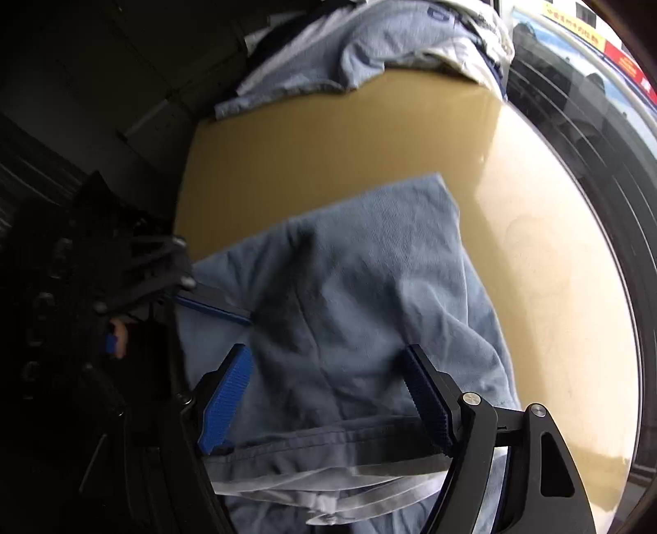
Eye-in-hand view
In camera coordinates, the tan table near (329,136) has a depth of 23 centimetres.
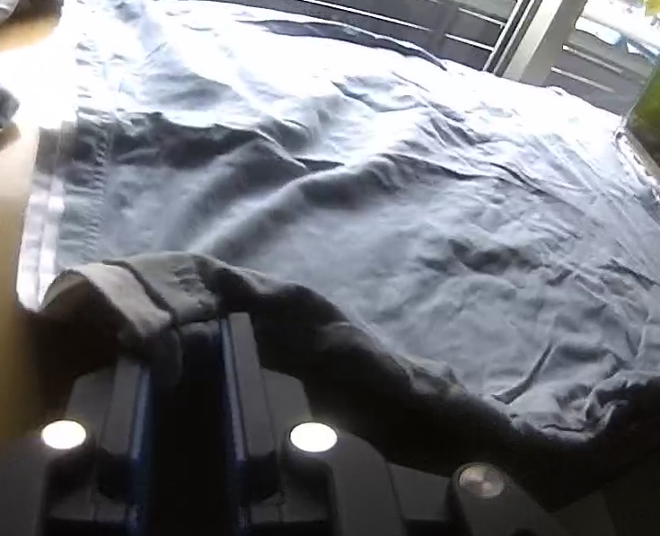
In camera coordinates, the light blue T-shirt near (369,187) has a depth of 31 centimetres.
